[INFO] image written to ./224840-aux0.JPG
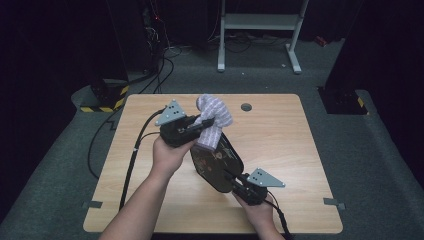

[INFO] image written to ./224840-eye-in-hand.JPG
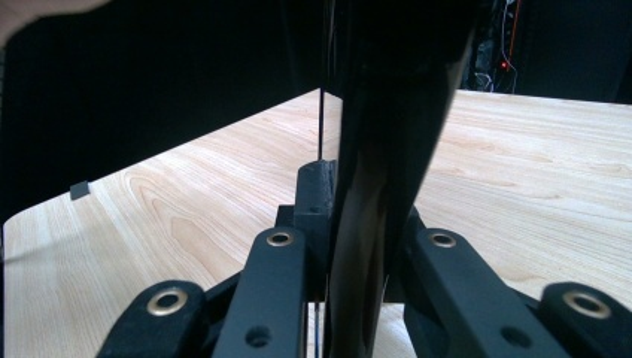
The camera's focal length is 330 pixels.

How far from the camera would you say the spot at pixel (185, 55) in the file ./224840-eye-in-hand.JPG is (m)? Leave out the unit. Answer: 1.05
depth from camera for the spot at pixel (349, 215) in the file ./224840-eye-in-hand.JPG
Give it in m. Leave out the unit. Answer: 0.06
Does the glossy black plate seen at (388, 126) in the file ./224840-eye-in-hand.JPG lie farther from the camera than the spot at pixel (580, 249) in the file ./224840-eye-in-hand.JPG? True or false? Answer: False
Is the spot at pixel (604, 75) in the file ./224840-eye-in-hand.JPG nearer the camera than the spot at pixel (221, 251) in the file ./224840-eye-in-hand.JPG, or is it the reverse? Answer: spot at pixel (221, 251) in the file ./224840-eye-in-hand.JPG
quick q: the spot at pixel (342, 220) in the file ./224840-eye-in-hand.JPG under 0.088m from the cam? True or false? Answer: True
